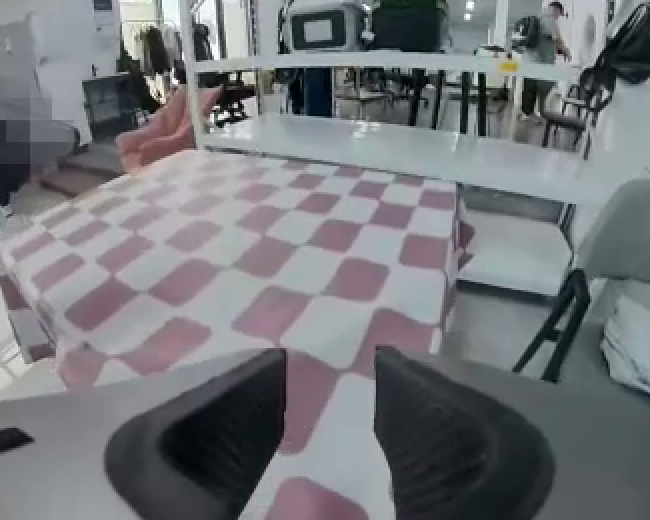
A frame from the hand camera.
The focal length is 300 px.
> Depth check: is the spot at pixel (x=261, y=129) in front of the spot at pixel (x=167, y=247) from the camera's point of view?
no
> distance camera the spot at pixel (x=159, y=53)
(Unit: feet)
about 11.7 feet
> Find the distance between the tablecloth at pixel (x=257, y=255) and the camera. (Unit: feet)
about 1.4 feet
> Can you tell how far the spot at pixel (x=591, y=53) is from the camera (feet)?
about 7.8 feet
> Of the spot at pixel (x=517, y=223) and the spot at pixel (x=551, y=269), which lies nearer to the camera?
the spot at pixel (x=551, y=269)
> If you measured straight from the spot at pixel (x=277, y=259) to the tablecloth at pixel (x=257, y=255) with a ruler, what would you get (feet)?
about 0.1 feet
